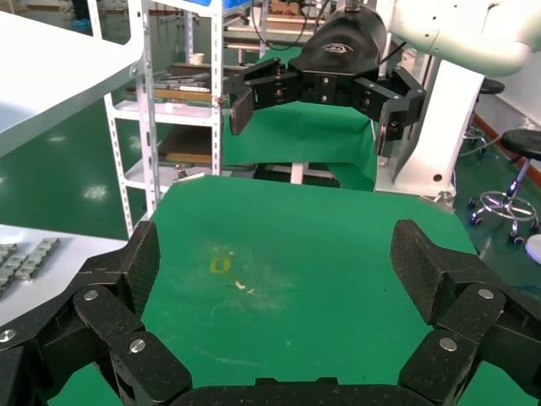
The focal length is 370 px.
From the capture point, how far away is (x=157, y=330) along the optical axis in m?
0.46

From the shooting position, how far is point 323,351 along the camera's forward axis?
0.46 m

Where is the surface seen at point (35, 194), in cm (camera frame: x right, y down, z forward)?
(-135.8, -5.2, 203.2)

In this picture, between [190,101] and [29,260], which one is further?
[190,101]

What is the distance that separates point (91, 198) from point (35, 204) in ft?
0.96

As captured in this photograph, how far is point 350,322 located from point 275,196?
1.045 feet

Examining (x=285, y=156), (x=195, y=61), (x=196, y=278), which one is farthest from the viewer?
(x=195, y=61)

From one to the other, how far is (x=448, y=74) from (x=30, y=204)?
2.18 meters

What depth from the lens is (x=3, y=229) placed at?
74.7 centimetres

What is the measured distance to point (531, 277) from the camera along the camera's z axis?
1826mm

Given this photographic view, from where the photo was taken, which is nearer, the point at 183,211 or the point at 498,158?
the point at 183,211

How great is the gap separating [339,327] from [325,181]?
1.55 m

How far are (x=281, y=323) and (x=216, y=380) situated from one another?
11.7 cm

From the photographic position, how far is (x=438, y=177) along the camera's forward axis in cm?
182.8

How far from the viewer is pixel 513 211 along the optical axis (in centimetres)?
223.3

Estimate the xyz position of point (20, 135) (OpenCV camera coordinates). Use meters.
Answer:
(-0.225, -0.061, 0.317)

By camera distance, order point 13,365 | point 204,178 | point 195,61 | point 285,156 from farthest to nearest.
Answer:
1. point 195,61
2. point 285,156
3. point 204,178
4. point 13,365

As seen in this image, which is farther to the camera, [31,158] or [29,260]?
[31,158]

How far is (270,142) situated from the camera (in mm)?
1316

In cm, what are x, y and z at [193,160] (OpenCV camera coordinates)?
(-35.0, -19.2, 164.5)

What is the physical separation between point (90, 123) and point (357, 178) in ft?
8.03

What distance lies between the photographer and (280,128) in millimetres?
1292

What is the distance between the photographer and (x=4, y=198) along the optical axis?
6.484ft
